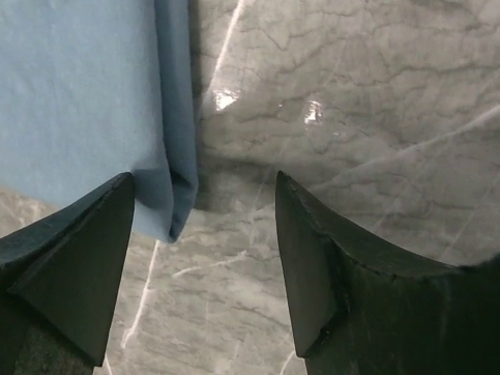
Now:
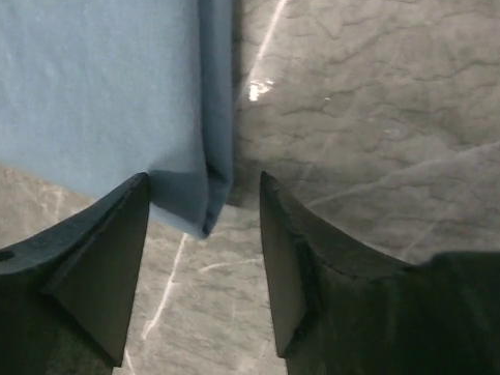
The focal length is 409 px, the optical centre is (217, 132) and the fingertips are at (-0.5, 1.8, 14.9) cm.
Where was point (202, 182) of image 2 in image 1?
[167, 189]
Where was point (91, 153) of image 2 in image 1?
[61, 166]
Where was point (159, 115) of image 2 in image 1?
[124, 126]
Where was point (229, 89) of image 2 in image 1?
[190, 100]
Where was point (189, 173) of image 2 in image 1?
[154, 180]
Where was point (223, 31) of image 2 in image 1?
[181, 46]
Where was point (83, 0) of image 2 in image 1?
[49, 20]
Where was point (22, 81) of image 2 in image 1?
out of view
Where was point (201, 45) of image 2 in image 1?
[161, 59]
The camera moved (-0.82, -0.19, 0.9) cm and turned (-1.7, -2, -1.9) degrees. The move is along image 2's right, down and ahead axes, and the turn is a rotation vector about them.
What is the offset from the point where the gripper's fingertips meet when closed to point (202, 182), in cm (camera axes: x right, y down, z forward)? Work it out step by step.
Match in image 1: (167, 189)
Lens distortion: small
Corrected for the turn = (167, 189) rotated by (1.7, 2, 1.9) degrees = (180, 175)
Parallax in x = 180 - 202 = -22 px
Pixels from centre = 180 - 217 = -37 px
Depth = (focal length × move right - pixels from centre × move ahead) / parallax = (409 × (-0.82) - (-37) × 0.9) / (-22) = (-335.38 - (-33.3)) / (-22) = -302.08 / (-22) = 13.7 cm
Right of the camera = (x - centre x) × depth / focal length = (202 - 217) × 13.7 / 409 = -0.5 cm
Down from the camera = (y - centre y) × depth / focal length = (182 - 132) × 13.7 / 409 = 1.7 cm
From the fingertips = (right, down, depth) - fingertips = (-0.5, 1.7, 13.7) - (-0.5, 1.8, 14.9) = (0.0, -0.1, -1.2) cm
Between the fingers? maybe
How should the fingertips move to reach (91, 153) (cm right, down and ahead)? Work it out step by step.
Match in image 1: (61, 166)
Lens distortion: small, but the point shifts too little to triangulate reliably
Depth ≈ 17.4 cm
Right of the camera = (x - centre x) × depth / focal length = (91 - 217) × 17.4 / 409 = -5.4 cm
Down from the camera = (y - centre y) × depth / focal length = (153 - 132) × 17.4 / 409 = 0.9 cm
From the fingertips = (right, down, depth) - fingertips = (-5.4, 0.9, 17.4) - (-0.5, 1.8, 14.9) = (-4.9, -0.9, 2.5) cm
Between the fingers? no
